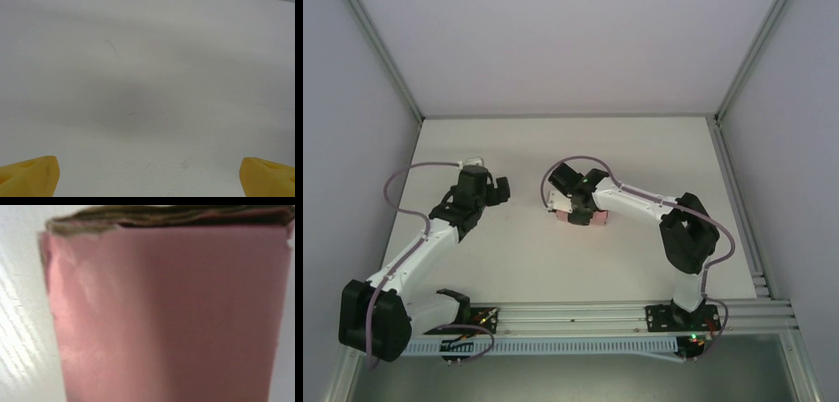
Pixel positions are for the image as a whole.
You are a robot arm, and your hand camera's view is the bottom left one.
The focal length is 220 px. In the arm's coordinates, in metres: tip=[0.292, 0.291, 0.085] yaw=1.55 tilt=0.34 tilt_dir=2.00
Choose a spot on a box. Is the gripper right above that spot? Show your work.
Box: at (168, 338)
Where the gripper would land: (144, 341)
Error right in the picture ≈ -0.010 m (as if seen from straight overhead; perspective puts the point's pixel right of the landing spot)
Error up in the picture ≈ 0.043 m
Picture right, in the arm's axes = (cos(yaw), sin(yaw)) = (cos(1.55), sin(1.55)) = (0.021, 1.000)
Picture up, in the arm's axes = (-sin(yaw), cos(yaw)) = (-1.000, 0.021)
Move = error right × picture right + error up × picture up = -0.010 × (0.021, 1.000) + 0.043 × (-1.000, 0.021) = (-0.043, -0.009) m
Goal = tip + move = (0.292, 0.291) + (-0.043, -0.009) = (0.249, 0.282) m
Length of the move = √((-0.043)² + (-0.009)²) = 0.044 m
Lined up (within 0.02 m)? 0.044 ≥ 0.02, so no
